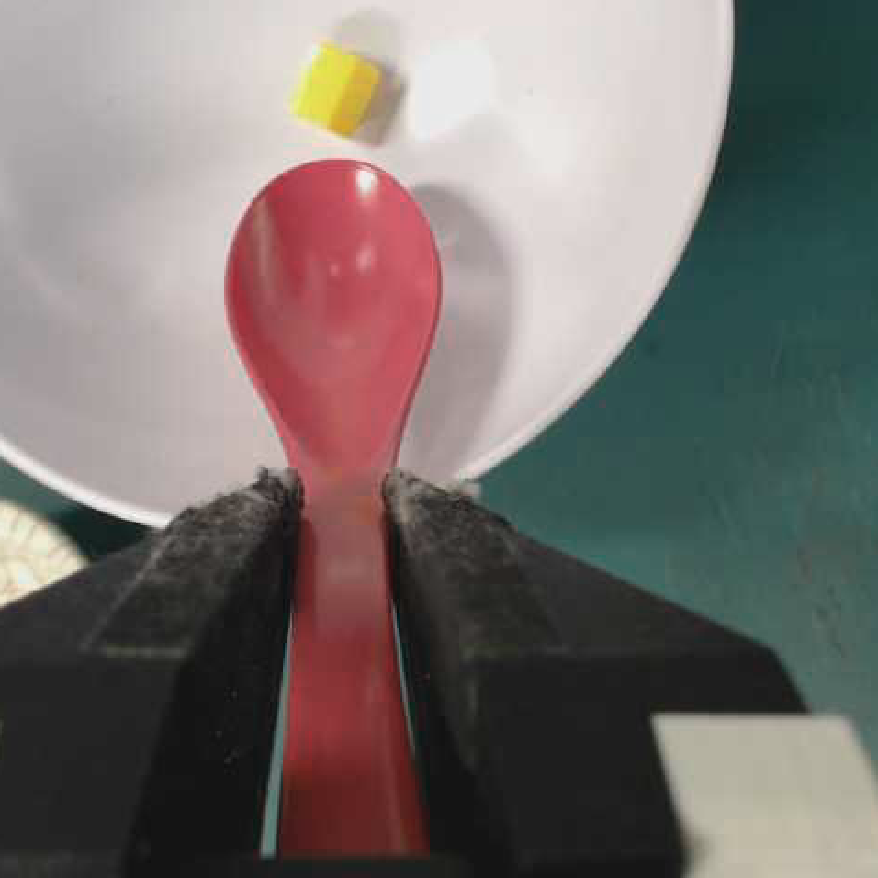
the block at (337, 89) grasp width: 13 mm.
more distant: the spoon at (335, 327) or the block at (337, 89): The block.
